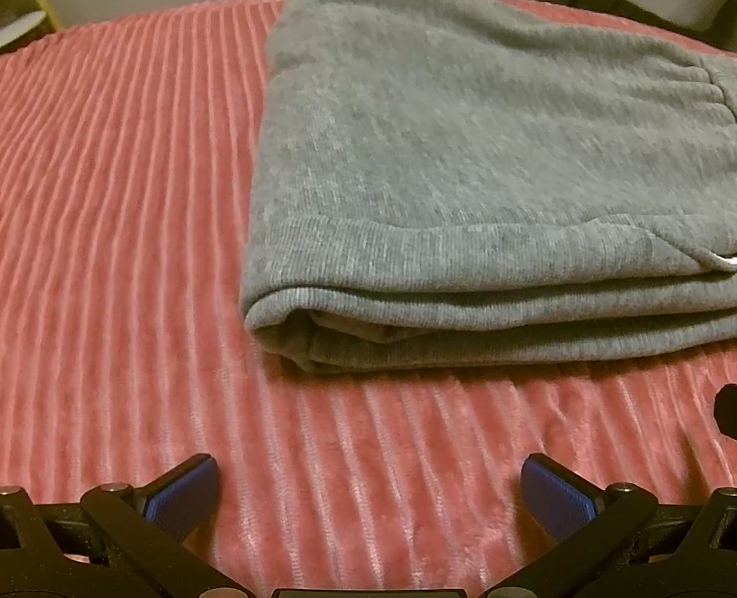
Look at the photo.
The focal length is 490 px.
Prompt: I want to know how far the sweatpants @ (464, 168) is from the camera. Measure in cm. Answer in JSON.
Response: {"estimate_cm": 20.3}

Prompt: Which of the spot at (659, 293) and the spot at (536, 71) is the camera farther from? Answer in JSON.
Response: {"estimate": "spot at (536, 71)"}

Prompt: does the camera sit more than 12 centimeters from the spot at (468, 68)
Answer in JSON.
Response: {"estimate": true}

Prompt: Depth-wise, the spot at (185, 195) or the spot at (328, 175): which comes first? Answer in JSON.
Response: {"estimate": "spot at (328, 175)"}

